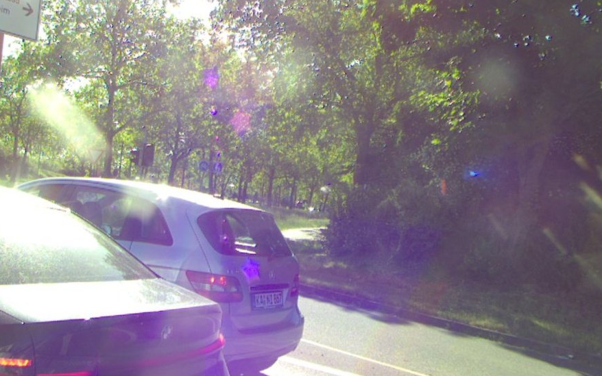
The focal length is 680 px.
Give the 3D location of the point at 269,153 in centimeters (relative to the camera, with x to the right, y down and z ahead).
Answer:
(-145, -145, 2995)

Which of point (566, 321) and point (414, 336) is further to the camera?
point (566, 321)

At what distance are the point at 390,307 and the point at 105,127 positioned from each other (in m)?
25.5

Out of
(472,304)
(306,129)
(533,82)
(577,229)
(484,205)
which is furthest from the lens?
(306,129)

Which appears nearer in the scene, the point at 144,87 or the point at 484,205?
the point at 484,205

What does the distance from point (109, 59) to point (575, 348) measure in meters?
26.8

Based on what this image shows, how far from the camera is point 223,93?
31724 millimetres

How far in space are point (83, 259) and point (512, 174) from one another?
1515 centimetres

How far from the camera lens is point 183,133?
51.3 meters

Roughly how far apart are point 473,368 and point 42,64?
1303 inches

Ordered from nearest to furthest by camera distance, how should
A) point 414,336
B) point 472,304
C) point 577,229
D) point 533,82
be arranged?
point 414,336
point 533,82
point 472,304
point 577,229

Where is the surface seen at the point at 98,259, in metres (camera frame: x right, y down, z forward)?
(-0.94, 0.32, 3.02)

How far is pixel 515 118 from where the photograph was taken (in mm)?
13874

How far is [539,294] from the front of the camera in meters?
13.5

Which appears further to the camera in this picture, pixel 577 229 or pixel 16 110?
pixel 16 110

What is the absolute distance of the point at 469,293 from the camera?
549 inches

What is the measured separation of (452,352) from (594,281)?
483cm

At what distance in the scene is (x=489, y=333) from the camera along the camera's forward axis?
1123 cm

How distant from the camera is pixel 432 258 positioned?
15818mm

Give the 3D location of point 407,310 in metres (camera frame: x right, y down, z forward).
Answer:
(1.85, 2.10, 12.27)

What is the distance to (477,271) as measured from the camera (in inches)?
572

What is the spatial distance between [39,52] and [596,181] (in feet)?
94.5

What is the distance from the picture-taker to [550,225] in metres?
15.5
